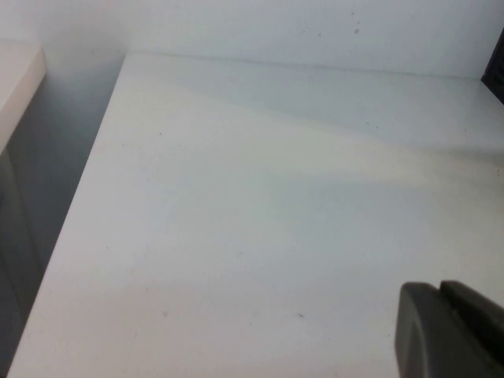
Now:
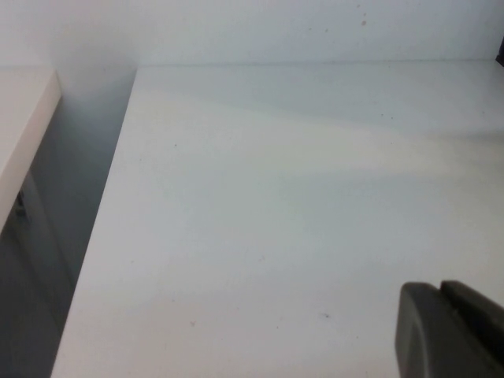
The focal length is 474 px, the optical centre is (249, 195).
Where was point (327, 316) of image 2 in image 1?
[301, 316]
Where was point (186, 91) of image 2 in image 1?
[175, 82]
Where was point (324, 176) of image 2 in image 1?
[308, 178]
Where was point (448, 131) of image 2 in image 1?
[431, 145]
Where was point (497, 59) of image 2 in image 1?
[482, 79]
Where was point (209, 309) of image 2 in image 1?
[183, 301]
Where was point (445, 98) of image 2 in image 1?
[430, 113]
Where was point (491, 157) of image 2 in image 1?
[471, 174]
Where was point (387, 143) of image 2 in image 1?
[371, 151]
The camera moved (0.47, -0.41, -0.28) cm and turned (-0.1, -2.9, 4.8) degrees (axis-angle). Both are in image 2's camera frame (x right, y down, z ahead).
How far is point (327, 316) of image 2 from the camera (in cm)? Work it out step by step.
Match in image 1: (301, 316)
Lens distortion: small
Without the rotation = (301, 316) rotated by (0.1, 2.9, -4.8) degrees = (335, 310)
Shift in x = 335 − 327 = 8 px, too small to triangulate
Estimated depth ≈ 30.1 cm
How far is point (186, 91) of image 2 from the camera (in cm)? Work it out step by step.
Match in image 1: (175, 82)
Lens distortion: small
Without the rotation = (175, 82) rotated by (0.1, 2.9, -4.8) degrees = (190, 87)
Shift in x = 190 − 186 = 4 px, too small to triangulate
Estimated depth ≈ 52.3 cm
